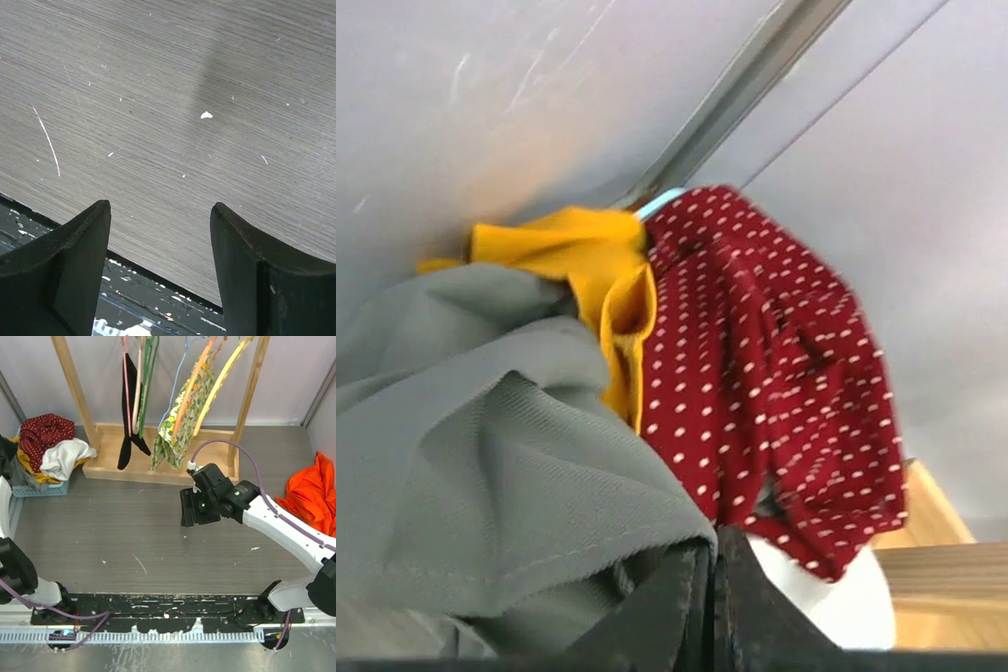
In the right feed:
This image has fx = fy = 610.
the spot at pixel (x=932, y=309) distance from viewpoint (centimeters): 50.5
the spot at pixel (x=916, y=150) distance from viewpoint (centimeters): 43.6
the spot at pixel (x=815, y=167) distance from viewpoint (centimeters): 50.2
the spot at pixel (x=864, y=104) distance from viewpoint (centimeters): 44.0
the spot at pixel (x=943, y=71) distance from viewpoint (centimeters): 38.9
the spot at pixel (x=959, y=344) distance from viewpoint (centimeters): 50.5
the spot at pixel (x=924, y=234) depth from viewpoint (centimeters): 47.2
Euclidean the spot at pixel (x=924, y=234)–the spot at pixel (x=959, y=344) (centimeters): 10.5
